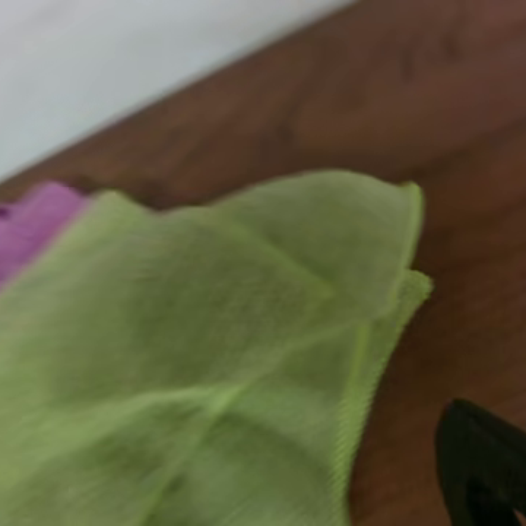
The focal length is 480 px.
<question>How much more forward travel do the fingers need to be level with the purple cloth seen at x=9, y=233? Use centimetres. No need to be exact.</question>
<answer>13cm</answer>
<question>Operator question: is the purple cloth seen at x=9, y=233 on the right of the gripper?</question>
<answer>no</answer>
